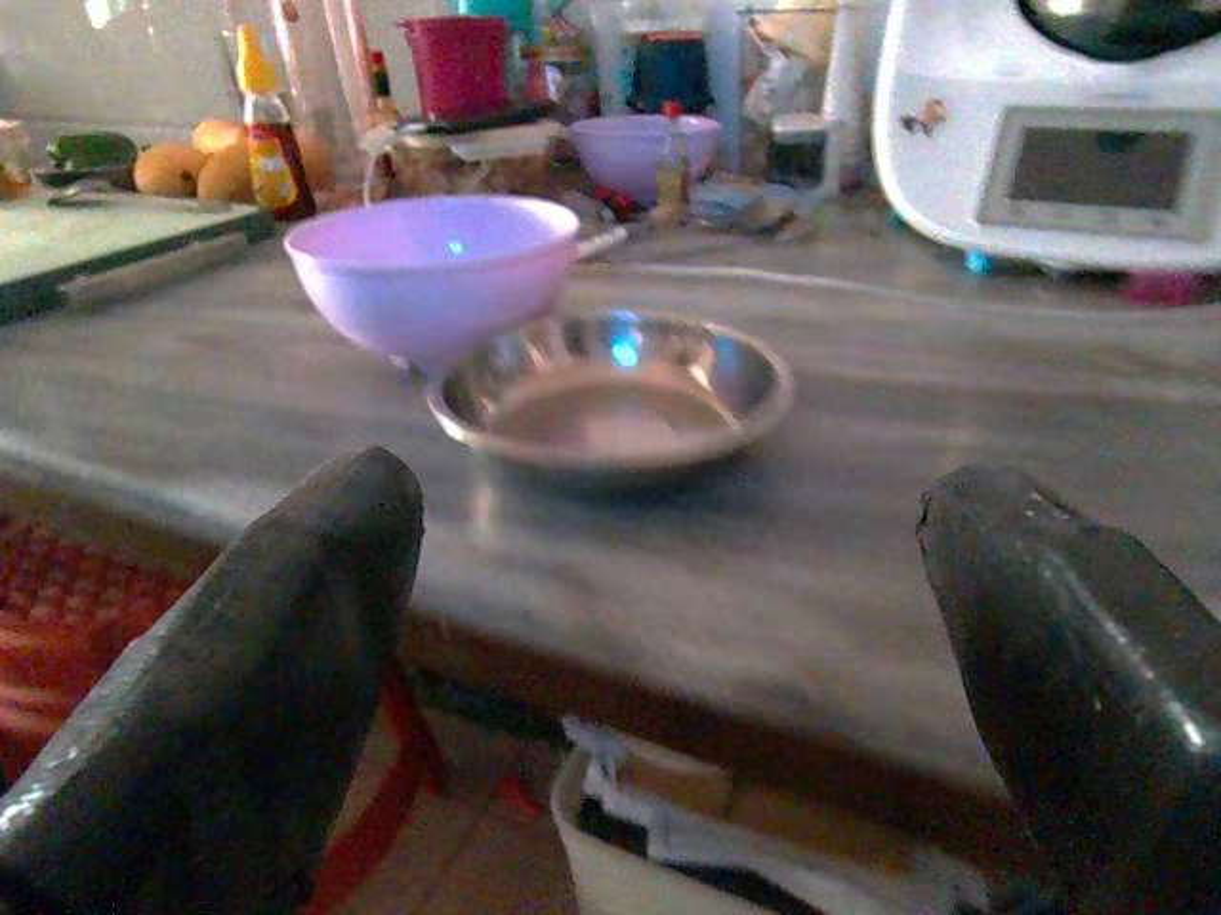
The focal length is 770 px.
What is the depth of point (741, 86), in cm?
77.8
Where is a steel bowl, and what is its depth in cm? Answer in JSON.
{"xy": [620, 399], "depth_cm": 33.2}
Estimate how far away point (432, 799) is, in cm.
94.9
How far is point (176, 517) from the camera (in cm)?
29.2
